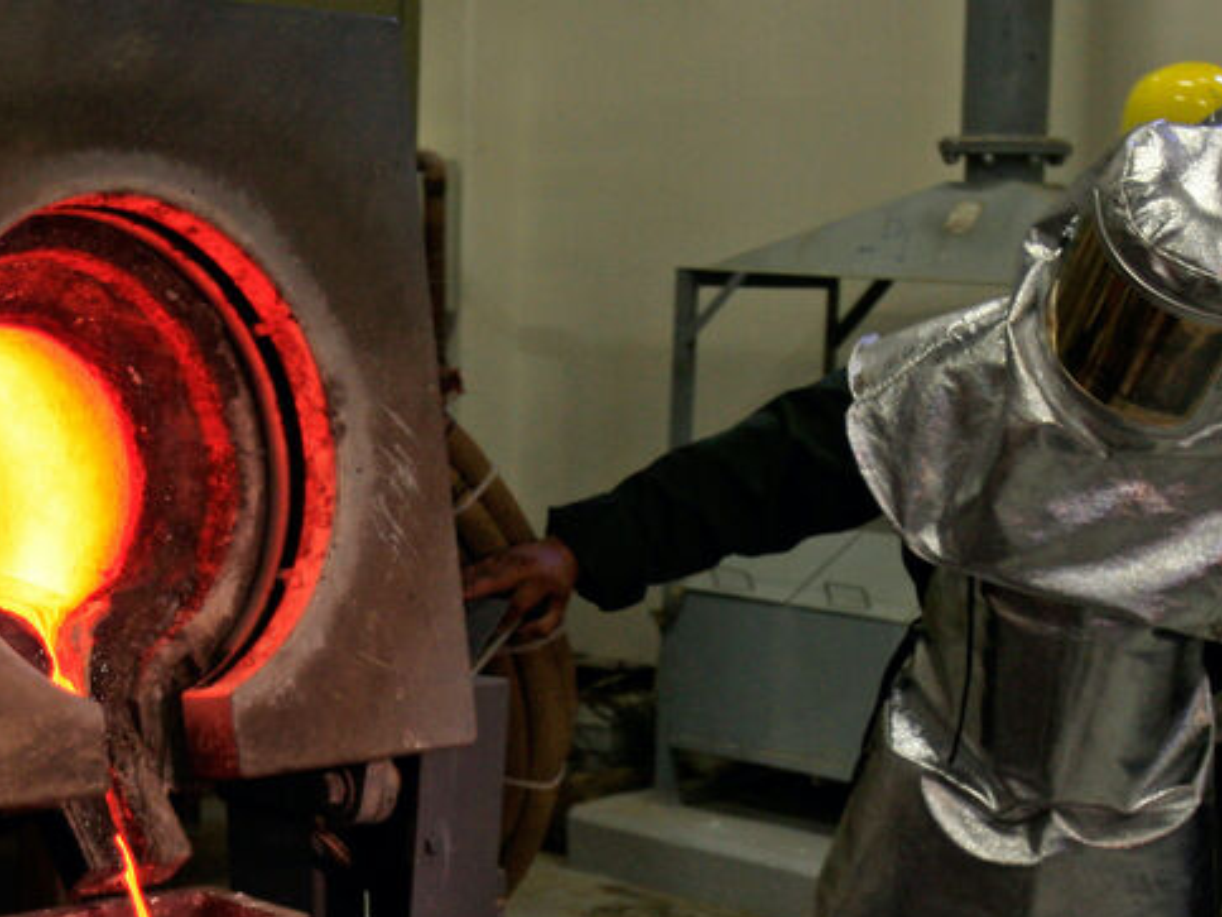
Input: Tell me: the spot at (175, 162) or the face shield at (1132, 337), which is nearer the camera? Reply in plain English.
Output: The spot at (175, 162) is nearer.
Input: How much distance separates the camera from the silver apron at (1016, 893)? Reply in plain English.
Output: That's 4.11 m.
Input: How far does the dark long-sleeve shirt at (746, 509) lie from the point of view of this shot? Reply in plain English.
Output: The dark long-sleeve shirt at (746, 509) sits about 4.25 m away.
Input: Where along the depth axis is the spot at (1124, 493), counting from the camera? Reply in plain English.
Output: The camera is 3.95 m from the spot at (1124, 493).
